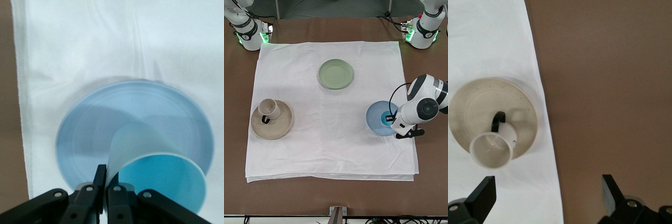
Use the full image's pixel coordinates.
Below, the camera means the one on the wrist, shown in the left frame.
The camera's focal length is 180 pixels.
Input: What's the camera depth reading for the cup located at column 162, row 179, in cm? Digits only.
Output: 18.9
Input: Taking depth into account, what's the distance between the cup located at column 162, row 179 and the plate located at column 108, row 121, in cm? Digits only.
Output: 9.0
Input: I want to know how far pixel column 159, row 72 is from pixel column 54, row 152. Measure in cm. Digits only.
Output: 17.2
Input: Compared to pixel column 126, row 137, how much farther from the lens is the plate located at column 108, row 121, in cm? Digits only.
Output: 4.0
